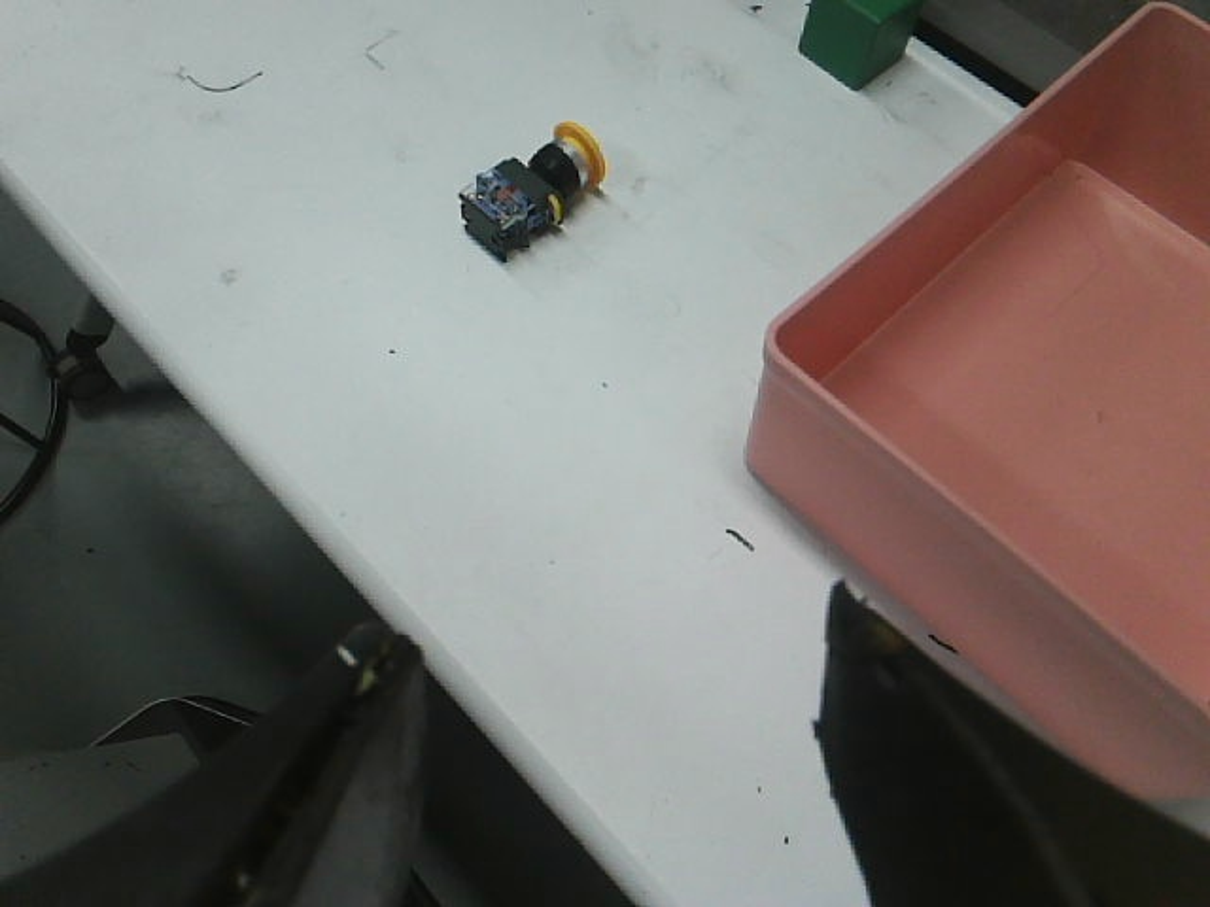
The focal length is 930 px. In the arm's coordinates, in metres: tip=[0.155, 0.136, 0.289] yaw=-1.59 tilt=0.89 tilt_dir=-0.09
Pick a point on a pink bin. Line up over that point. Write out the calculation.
Pink bin: at (980, 416)
Where the gripper would land: (564, 888)
Offset right in the image ≈ 0.204 m
Offset up in the image ≈ 0.209 m
Image right, in the arm's axes = (cos(yaw), sin(yaw)) = (cos(-1.59), sin(-1.59)) = (-0.019, -1.000)
Image up, in the arm's axes = (-sin(yaw), cos(yaw)) = (1.000, -0.019)
Move = offset right × image right + offset up × image up = 0.204 × (-0.019, -1.000) + 0.209 × (1.000, -0.019) = (0.205, -0.208) m
New position = tip + move = (0.155, 0.136) + (0.205, -0.208) = (0.360, -0.072) m
Distance to move = √(0.205² + (-0.208)²) = 0.292 m
Lined up to begin with (within 0.02 m)? 0.292 ≥ 0.02, so no
